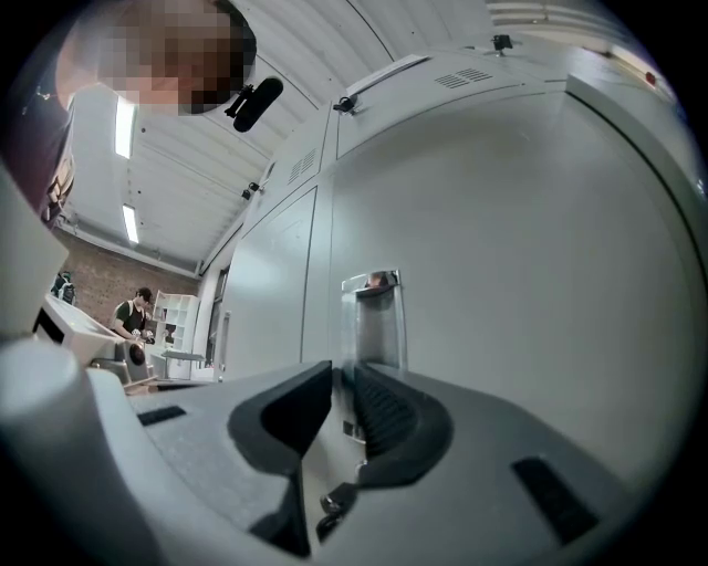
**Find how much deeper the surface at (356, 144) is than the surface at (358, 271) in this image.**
58mm

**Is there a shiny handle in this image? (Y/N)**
Y

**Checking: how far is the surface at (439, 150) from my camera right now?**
103mm

